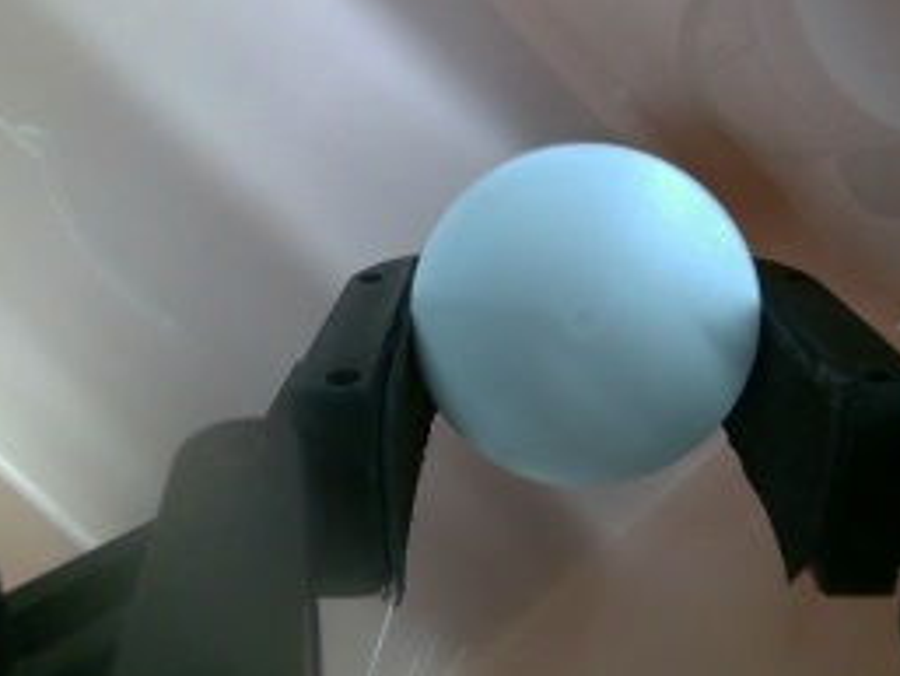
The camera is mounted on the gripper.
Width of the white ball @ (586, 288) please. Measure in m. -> I'd estimate 0.039 m.
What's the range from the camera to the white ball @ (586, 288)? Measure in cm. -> Around 8.3 cm.
